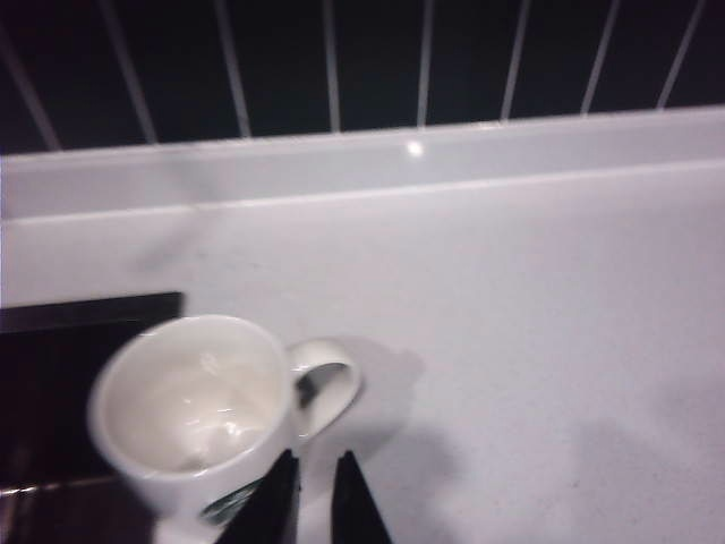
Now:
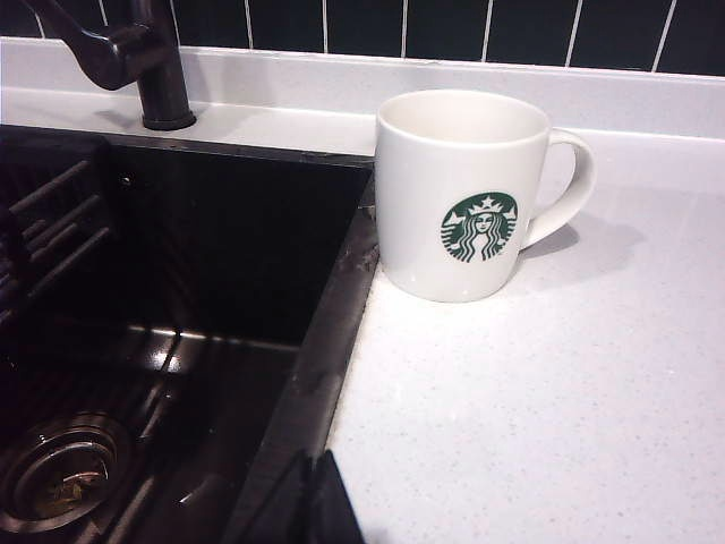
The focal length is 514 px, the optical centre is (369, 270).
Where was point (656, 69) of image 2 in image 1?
[424, 124]
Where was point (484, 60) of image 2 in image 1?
[248, 136]
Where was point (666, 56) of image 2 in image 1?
[430, 112]
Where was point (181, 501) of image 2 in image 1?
out of view
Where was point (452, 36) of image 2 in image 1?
[204, 119]
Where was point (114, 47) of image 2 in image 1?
out of view
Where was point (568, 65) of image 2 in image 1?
[337, 132]
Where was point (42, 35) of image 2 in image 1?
out of view
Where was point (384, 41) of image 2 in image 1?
[125, 131]
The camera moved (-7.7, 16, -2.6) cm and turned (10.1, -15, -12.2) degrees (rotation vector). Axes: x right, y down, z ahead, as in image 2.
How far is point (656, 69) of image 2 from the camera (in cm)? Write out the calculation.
Match in image 1: (424, 124)
Lens distortion: small
With the camera's turn undone = (424, 124) rotated by (-10.1, 15, 12.2) degrees = (584, 241)
Shift in y = 241 - 69 = 172 px
Pixels from centre = 241 - 270 = -29 px
Depth = (focal length · move down - pixels from centre · move ahead) / shift = (514 · 16 - (-29) · (-2.6)) / 172 = (8224 - 75.4) / 172 = 8148.6 / 172 = 47.4 cm
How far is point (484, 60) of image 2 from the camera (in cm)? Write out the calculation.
Match in image 1: (248, 136)
Lens distortion: small
With the camera's turn undone = (248, 136) rotated by (-10.1, 15, 12.2) degrees = (406, 224)
Shift in y = 224 - 60 = 164 px
Pixels from centre = 224 - 270 = -46 px
Depth = (focal length · move down - pixels from centre · move ahead) / shift = (514 · 16 - (-46) · (-2.6)) / 164 = (8224 - 119.6) / 164 = 8104.4 / 164 = 49.4 cm
